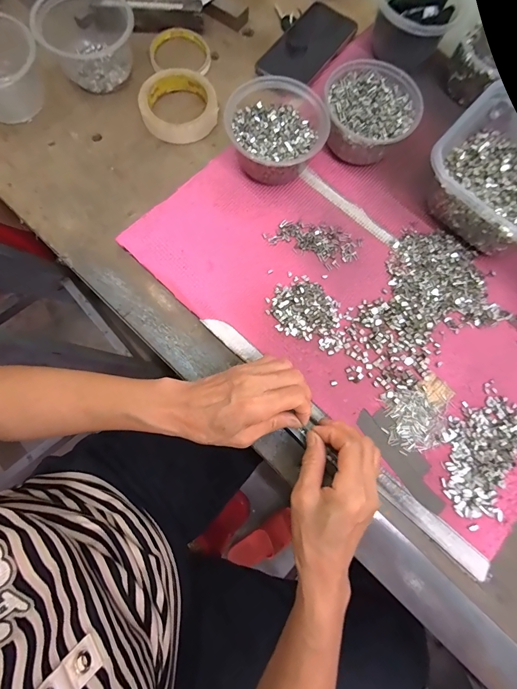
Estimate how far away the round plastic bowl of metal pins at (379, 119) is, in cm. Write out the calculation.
Edge pixels: (370, 58), (370, 165)
Physical size ≈ 13.2 cm
Size in the image = 165 - 58 = 107 px
Focal length ≈ 330 px
Depth = focal length × physical size / size in the image = 330 × 13.2 / 107 = 40.7 cm
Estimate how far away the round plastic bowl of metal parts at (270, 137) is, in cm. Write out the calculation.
Edge pixels: (277, 76), (277, 185)
Physical size ≈ 13.1 cm
Size in the image = 185 - 76 = 109 px
Depth = focal length × physical size / size in the image = 330 × 13.1 / 109 = 39.7 cm
